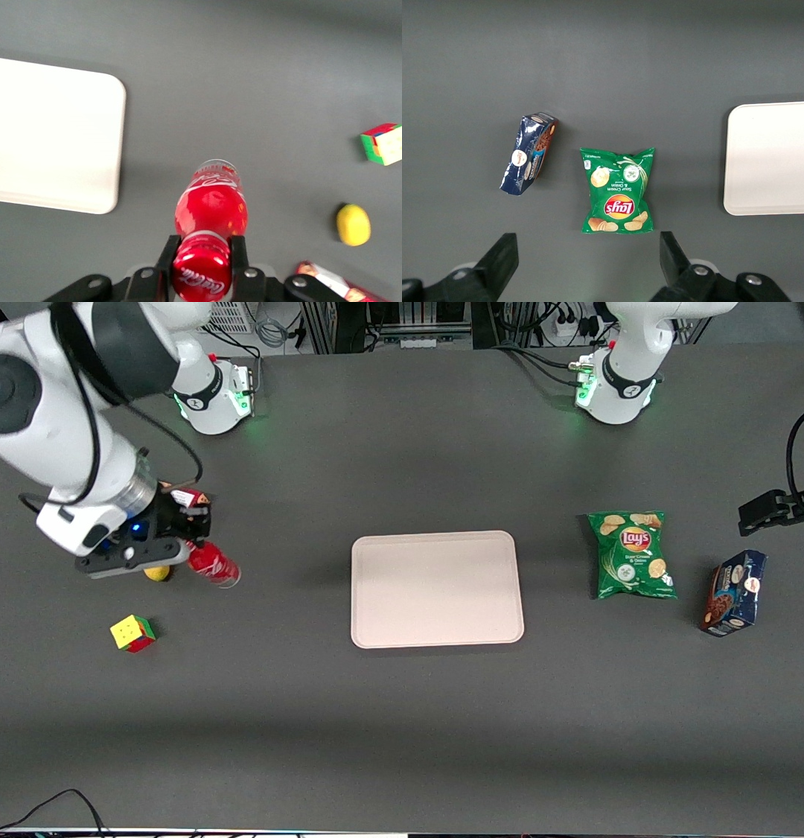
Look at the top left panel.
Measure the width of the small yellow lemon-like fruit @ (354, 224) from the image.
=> ~58 millimeters
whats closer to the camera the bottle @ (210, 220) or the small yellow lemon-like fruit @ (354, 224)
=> The bottle
